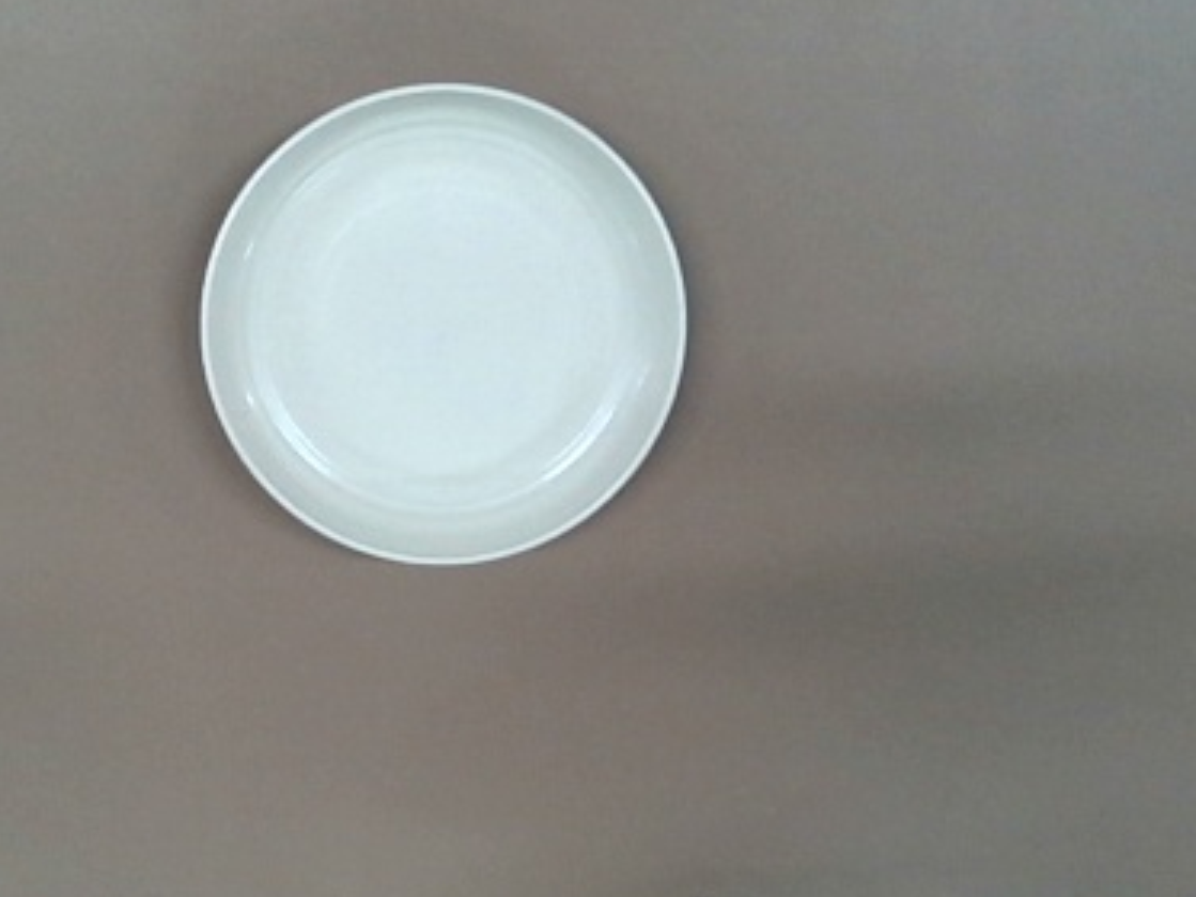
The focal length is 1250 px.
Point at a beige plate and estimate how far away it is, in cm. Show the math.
Location: (444, 325)
Opposite edges: (200, 325), (687, 325)
Size in the image = 687 − 200 = 487 px
Actual size ≈ 20.0 cm
Depth = focal length × actual size / size in the image = 1250 × 20.0 / 487 = 51.3 cm
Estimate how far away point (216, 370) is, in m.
0.513
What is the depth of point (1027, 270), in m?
0.526
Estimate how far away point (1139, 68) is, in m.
0.505
